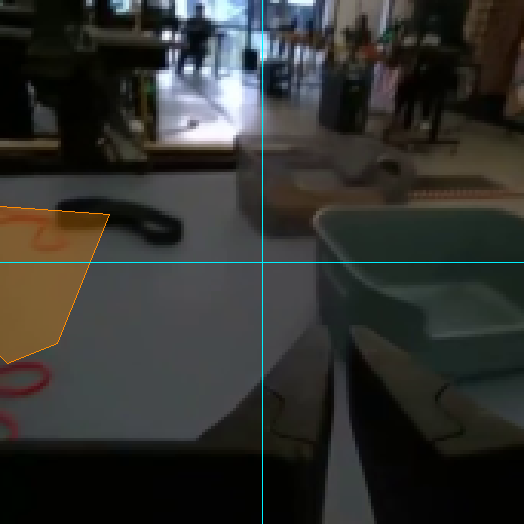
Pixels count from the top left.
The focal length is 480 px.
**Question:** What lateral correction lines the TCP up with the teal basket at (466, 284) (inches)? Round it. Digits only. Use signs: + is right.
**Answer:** +6

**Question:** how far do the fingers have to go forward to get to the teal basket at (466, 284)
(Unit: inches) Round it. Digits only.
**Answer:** 12

